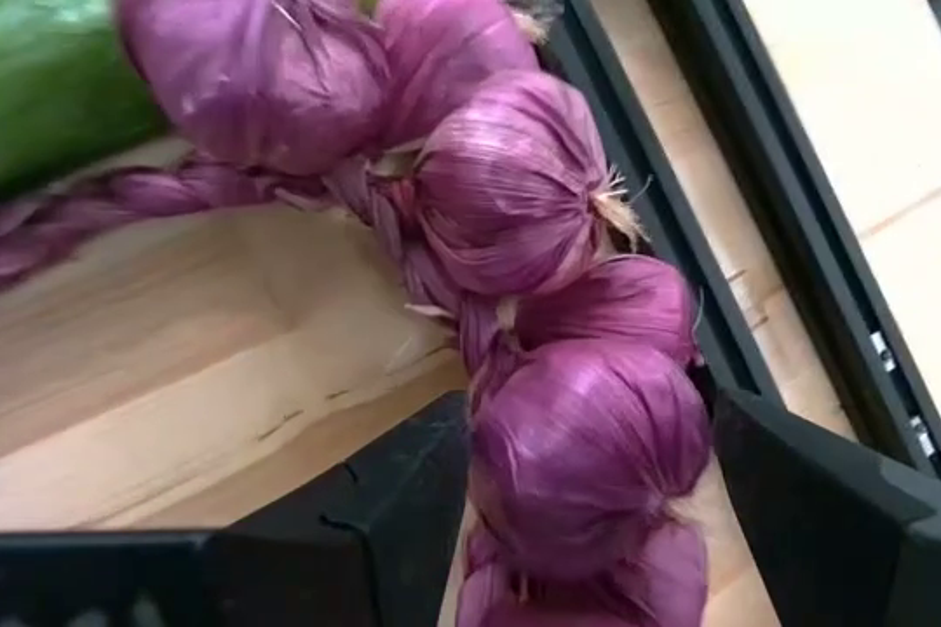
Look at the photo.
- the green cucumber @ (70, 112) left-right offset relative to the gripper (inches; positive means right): -4.6
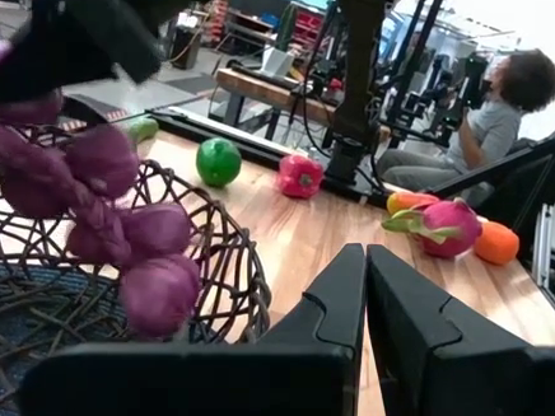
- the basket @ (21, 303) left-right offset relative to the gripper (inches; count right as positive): -9.1
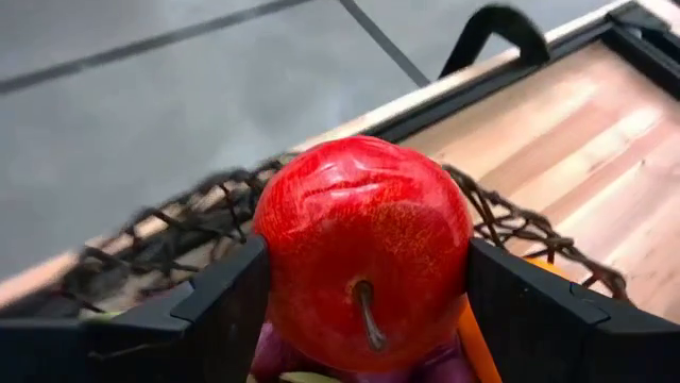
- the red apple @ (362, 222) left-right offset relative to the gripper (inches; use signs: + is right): -0.2
